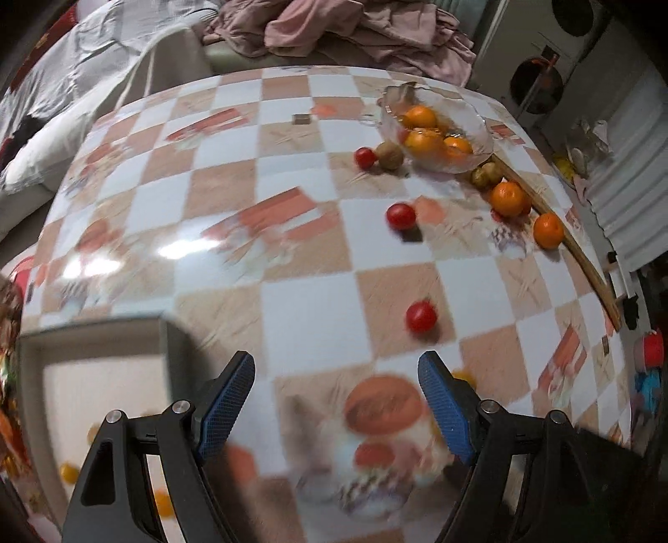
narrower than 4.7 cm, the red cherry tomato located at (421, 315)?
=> yes
